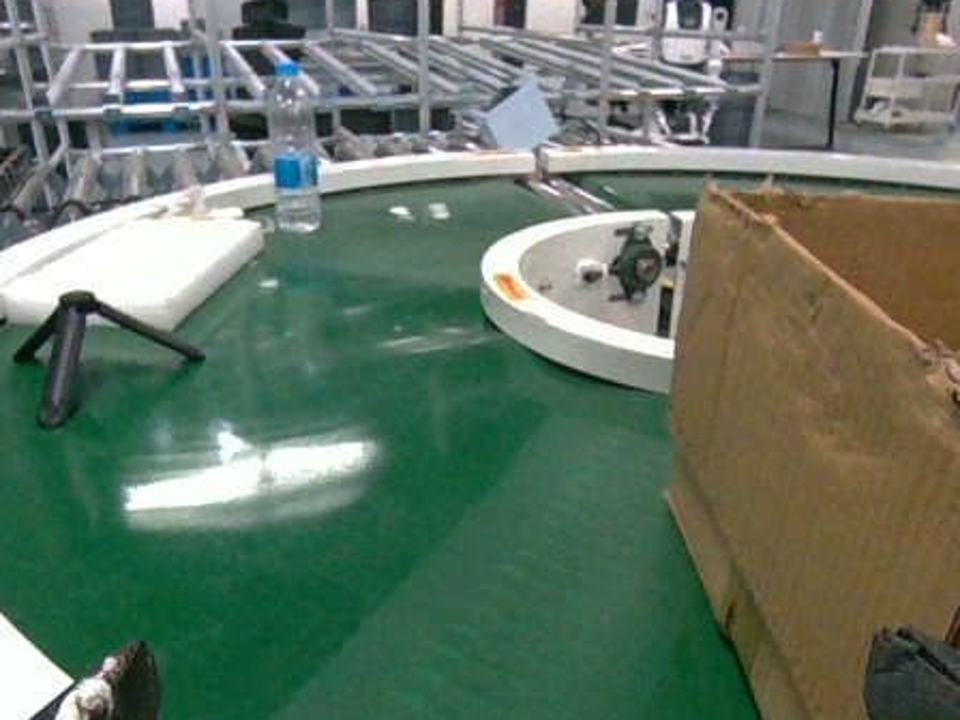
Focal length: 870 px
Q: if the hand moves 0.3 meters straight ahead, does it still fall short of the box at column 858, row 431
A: No
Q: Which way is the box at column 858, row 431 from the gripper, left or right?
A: right
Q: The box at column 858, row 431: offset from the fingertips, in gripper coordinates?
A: 0.131 meters to the right / 0.066 meters down / 0.182 meters forward
